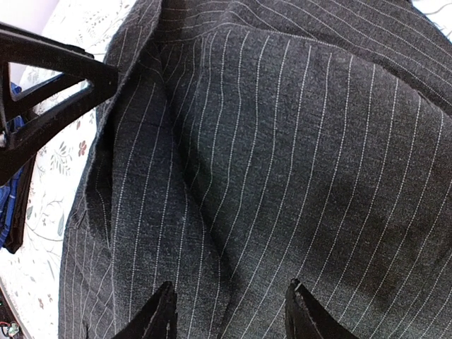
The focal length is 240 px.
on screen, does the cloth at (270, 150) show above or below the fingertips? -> above
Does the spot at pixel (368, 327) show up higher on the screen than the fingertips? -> no
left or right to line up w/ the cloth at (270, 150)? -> right
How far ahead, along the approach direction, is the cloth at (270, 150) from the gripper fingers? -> 57 millimetres
